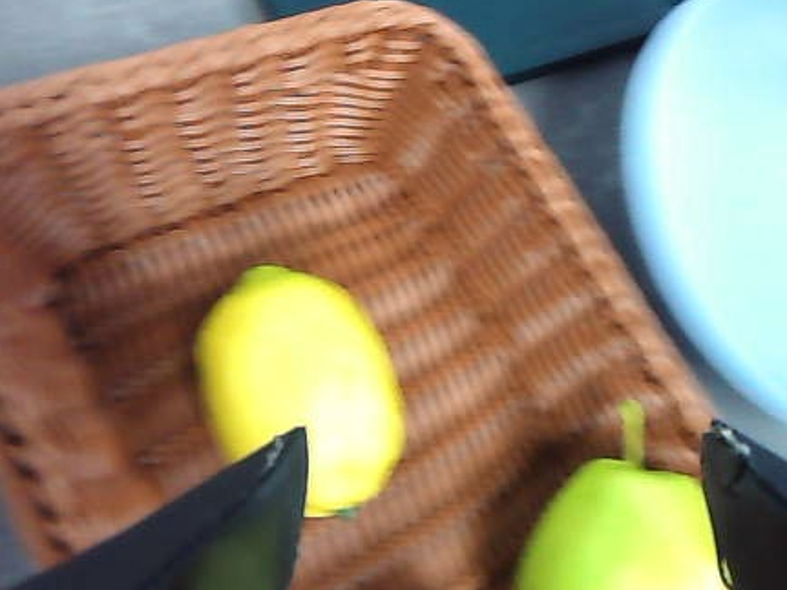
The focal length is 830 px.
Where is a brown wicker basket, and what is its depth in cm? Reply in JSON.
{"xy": [351, 145], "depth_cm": 32.9}
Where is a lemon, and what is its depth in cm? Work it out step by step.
Location: (289, 355)
Opposite edges: (256, 266), (343, 509)
Size in pixels = sqrt((343 - 256)**2 + (509 - 266)**2) = 258 px
Physical size ~ 8.0 cm
Depth = focal length * physical size / size in pixels = 830 * 8.0 / 258 = 25.7 cm
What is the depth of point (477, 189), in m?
0.314
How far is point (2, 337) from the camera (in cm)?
22.7
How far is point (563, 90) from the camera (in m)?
0.400
